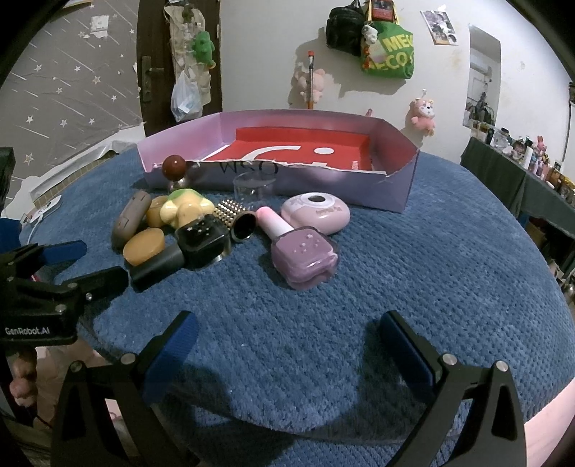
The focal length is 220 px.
How wide is the nail polish bottle located at (x=304, y=255) from the gripper's point of view, in metres? Digits only. 0.035
Please tell me whether the nail polish bottle located at (x=304, y=255) or the box located at (x=358, y=159) is farther from the camera. box
Measure the straight-line distance from the nail polish bottle located at (x=304, y=255) to the box located at (x=358, y=159). Give it in metres. Digits only. 0.246
